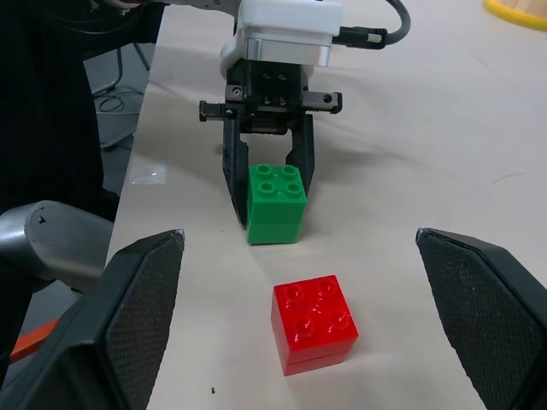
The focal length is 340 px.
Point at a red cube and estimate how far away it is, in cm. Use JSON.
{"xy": [315, 323], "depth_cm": 14.0}
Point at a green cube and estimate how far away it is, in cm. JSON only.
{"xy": [276, 203], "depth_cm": 17.9}
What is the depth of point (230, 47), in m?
0.206
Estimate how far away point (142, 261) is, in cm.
7.3
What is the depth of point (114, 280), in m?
0.066
